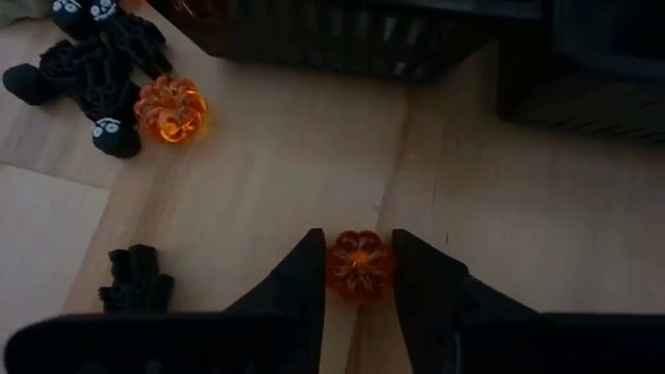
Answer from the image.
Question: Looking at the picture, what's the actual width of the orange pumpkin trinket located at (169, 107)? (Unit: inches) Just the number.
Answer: 1

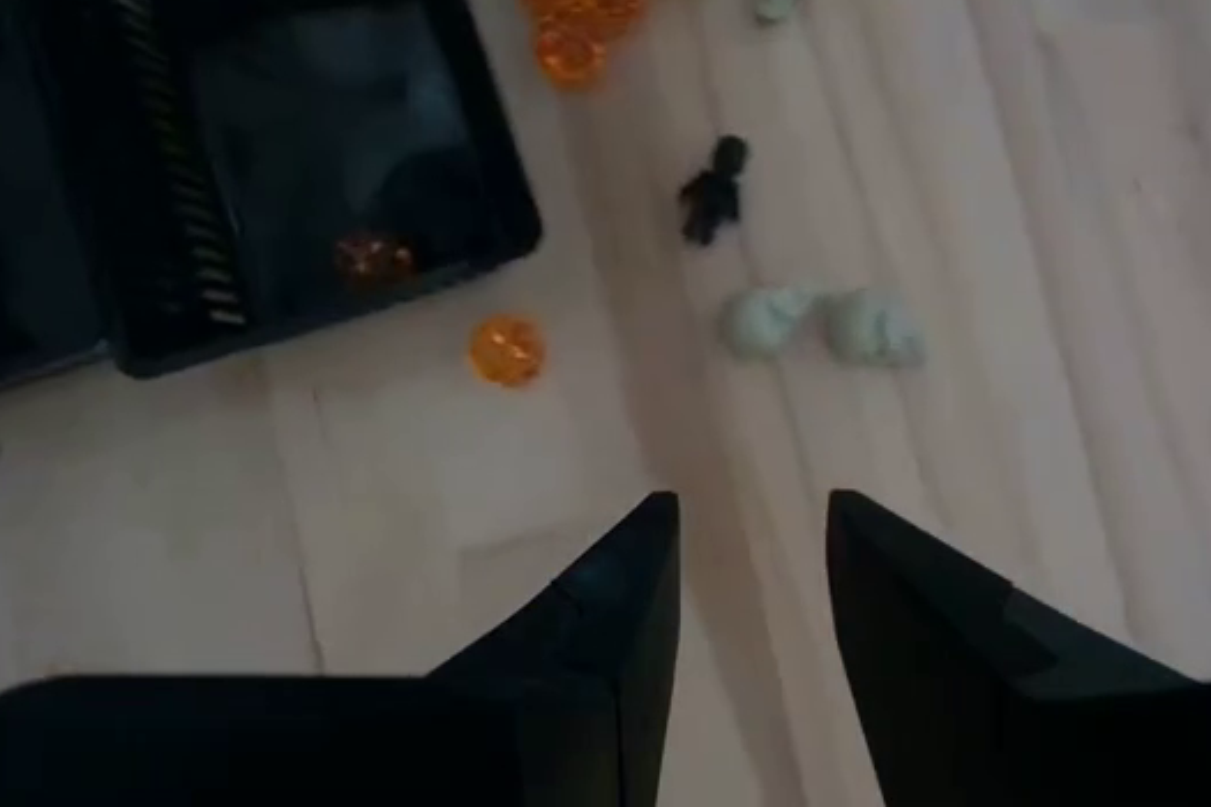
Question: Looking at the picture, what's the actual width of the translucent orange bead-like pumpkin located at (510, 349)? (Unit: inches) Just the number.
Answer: 1

